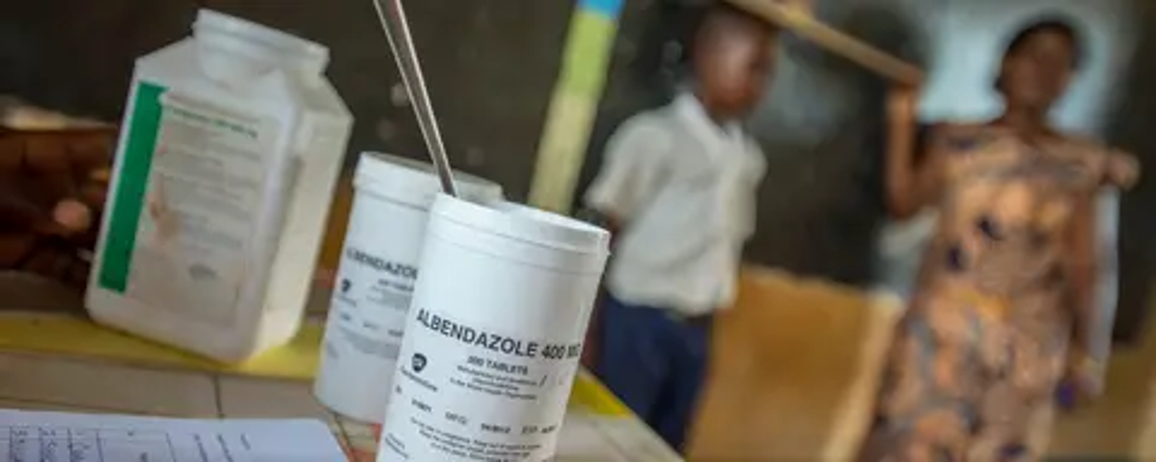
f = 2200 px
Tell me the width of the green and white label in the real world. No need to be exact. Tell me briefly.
Looks like 75mm.

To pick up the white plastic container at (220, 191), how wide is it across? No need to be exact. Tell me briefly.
Close to 110mm.

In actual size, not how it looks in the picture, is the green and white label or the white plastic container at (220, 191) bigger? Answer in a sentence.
The white plastic container is the bigger object.

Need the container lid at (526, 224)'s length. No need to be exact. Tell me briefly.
78mm, roughly.

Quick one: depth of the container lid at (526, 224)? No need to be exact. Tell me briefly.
957mm or so.

